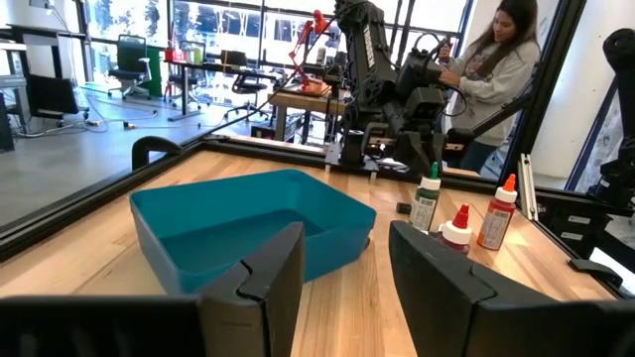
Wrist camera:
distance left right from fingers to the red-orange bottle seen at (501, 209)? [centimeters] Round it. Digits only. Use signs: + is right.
26
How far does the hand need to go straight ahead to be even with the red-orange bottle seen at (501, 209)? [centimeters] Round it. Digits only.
34
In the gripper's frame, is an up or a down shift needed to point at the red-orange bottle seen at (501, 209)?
down
